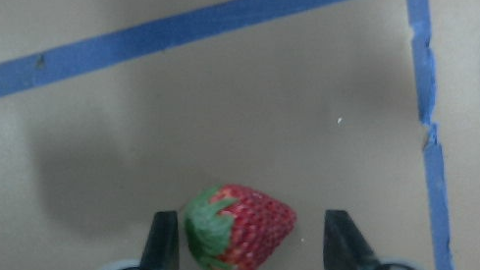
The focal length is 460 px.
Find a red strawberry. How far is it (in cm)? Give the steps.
Location: (237, 225)
Opposite edges: (199, 262), (261, 192)
Apparent size = sqrt((261 - 199)^2 + (262 - 192)^2) = 94 px
True size ≈ 3.2 cm
Distance = focal length * true size / apparent size = 460 * 3.2 / 94 = 15.7 cm
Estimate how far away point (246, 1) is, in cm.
15.5
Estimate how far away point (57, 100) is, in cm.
14.4
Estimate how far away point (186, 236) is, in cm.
16.8
